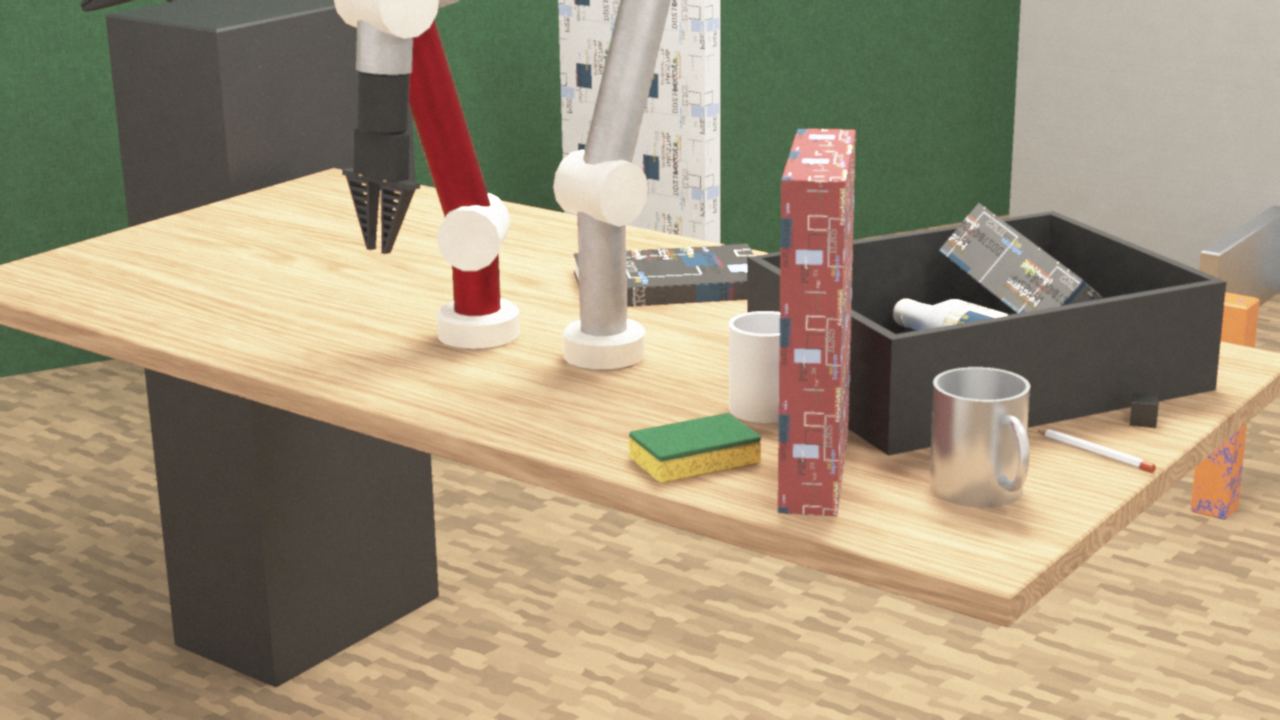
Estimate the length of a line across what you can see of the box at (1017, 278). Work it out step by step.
Physical size: about 6.8 cm
Edges: (1001, 300), (1040, 249)
Apparent size = sqrt((1040 - 1001)^2 + (300 - 249)^2) = 64 px
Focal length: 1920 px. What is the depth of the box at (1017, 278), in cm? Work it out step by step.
Distance = focal length * physical size / apparent size = 1920 * 6.8 / 64 = 204.0 cm
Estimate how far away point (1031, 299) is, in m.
2.012
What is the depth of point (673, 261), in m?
2.391
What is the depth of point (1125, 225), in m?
5.240
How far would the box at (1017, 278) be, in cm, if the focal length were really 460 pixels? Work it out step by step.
Distance = focal length * physical size / apparent size = 460 * 6.8 / 64 = 48.9 cm
